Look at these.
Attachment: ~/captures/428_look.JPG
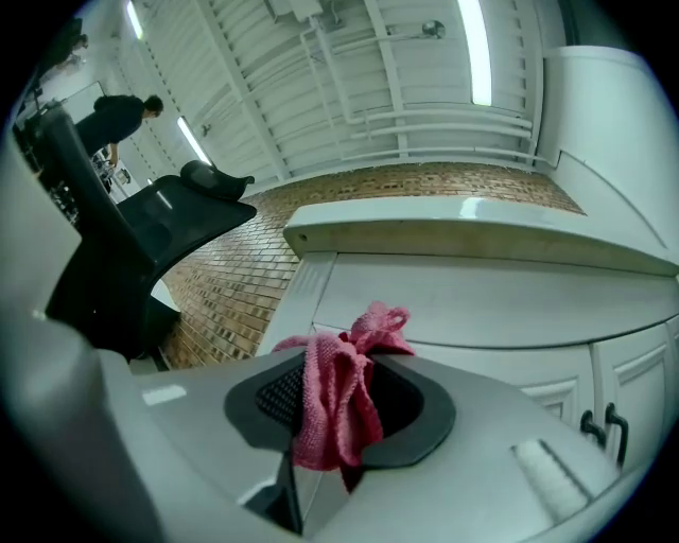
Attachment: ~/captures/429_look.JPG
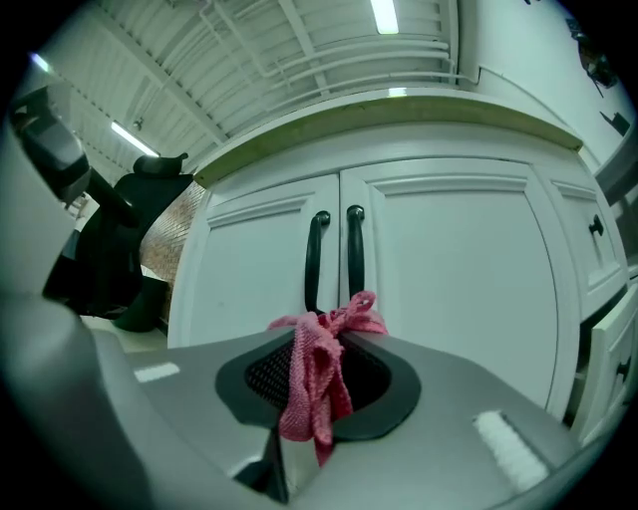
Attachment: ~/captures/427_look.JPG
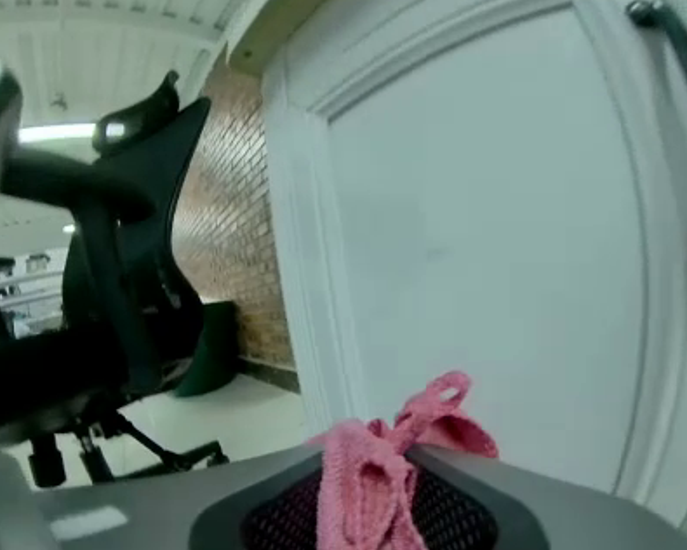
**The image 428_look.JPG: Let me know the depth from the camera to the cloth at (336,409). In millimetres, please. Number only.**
67

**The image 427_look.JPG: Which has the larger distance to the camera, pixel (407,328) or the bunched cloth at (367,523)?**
pixel (407,328)

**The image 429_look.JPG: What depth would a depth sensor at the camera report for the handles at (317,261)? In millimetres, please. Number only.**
128

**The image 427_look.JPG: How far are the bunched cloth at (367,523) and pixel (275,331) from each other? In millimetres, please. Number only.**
1364

